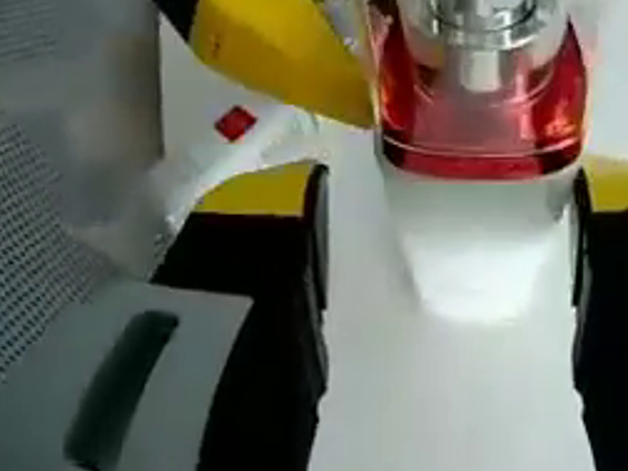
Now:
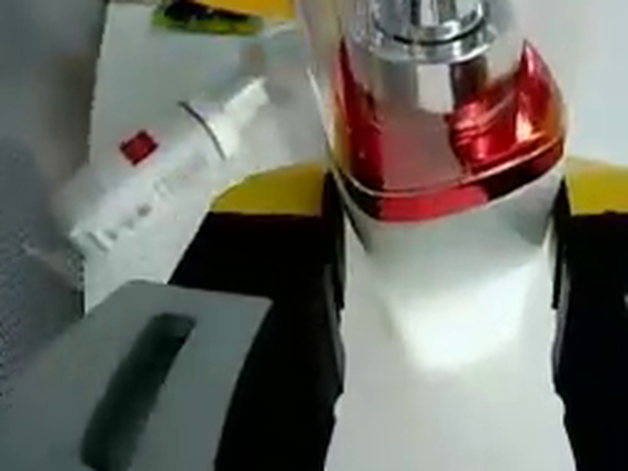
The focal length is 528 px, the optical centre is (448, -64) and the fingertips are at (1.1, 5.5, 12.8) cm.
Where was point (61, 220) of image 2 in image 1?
[153, 203]
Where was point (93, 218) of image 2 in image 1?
[186, 197]
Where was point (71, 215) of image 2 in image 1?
[162, 197]
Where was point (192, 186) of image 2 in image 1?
[285, 157]
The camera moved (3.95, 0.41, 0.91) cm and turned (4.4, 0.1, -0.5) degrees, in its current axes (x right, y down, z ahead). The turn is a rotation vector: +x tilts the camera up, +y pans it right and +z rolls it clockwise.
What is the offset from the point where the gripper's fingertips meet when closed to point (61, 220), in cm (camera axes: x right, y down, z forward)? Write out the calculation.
Match in image 1: (153, 203)
Lens distortion: too large to triangulate
Depth by eye ≈ 14.7 cm
Right of the camera ≈ -15.7 cm
Down from the camera ≈ 11.6 cm
From the fingertips = (right, down, depth) − fingertips = (-15.7, 11.6, 14.7) − (1.1, 5.5, 12.8) = (-16.8, 6.1, 1.9) cm
Is that point where the fingertips would close? no
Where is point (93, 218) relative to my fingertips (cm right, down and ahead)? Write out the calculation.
Match in image 1: (186, 197)
Lens distortion: too large to triangulate
Depth by eye ≈ 15.1 cm
Right of the camera ≈ -14.0 cm
Down from the camera ≈ 11.1 cm
From the fingertips = (right, down, depth) − fingertips = (-14.0, 11.1, 15.1) − (1.1, 5.5, 12.8) = (-15.1, 5.6, 2.3) cm
Is that point where the fingertips would close? no
